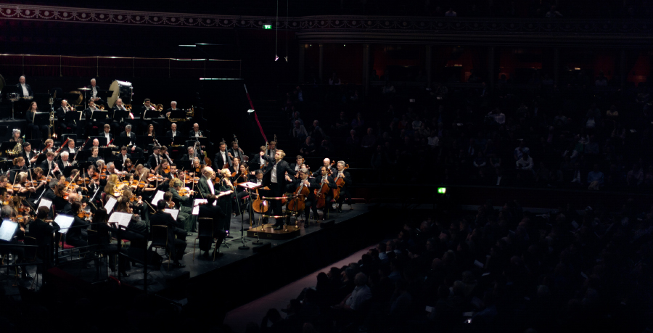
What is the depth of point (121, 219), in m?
10.492
